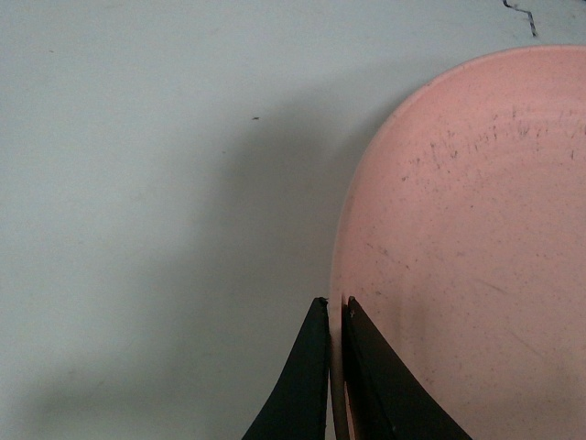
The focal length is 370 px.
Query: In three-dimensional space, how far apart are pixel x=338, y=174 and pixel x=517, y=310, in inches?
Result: 3.2
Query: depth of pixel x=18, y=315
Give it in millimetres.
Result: 126
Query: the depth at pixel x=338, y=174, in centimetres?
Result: 15.4
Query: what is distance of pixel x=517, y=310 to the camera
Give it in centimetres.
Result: 12.4
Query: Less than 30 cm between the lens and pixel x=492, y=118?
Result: Yep.
